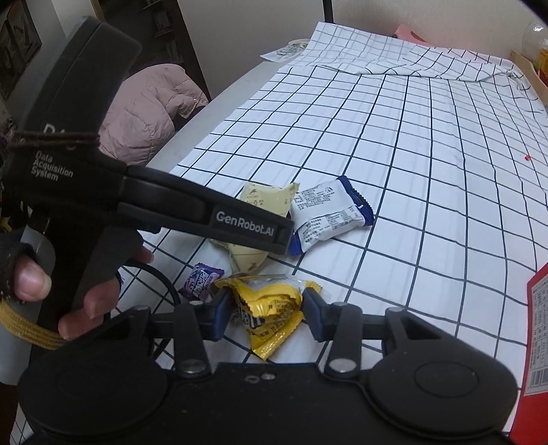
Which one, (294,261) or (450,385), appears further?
(294,261)

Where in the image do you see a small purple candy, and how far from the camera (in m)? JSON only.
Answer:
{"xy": [202, 279], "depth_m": 0.207}

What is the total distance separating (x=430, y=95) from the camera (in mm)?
346

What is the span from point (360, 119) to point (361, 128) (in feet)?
0.080

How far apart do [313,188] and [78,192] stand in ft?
0.657

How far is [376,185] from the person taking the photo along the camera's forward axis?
24.5 cm

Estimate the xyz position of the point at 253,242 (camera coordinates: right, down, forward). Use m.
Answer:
(-0.008, 0.004, 0.119)

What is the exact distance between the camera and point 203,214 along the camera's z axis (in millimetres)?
100

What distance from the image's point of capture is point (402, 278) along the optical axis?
7.21 inches

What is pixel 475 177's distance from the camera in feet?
0.740

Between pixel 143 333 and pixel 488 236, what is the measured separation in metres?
0.280

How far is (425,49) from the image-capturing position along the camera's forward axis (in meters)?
0.450

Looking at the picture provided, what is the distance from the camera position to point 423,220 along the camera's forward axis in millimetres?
209

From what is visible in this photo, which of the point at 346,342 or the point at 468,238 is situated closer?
the point at 346,342

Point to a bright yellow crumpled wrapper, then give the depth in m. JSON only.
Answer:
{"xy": [270, 308], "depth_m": 0.122}

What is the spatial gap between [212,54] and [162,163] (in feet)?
2.853

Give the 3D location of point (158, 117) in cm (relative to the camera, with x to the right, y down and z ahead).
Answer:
(-36.6, -38.3, 72.6)

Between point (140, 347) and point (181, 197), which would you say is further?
point (181, 197)

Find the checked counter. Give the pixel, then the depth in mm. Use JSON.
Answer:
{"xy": [394, 153], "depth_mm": 269}

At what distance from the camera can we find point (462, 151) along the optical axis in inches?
9.96
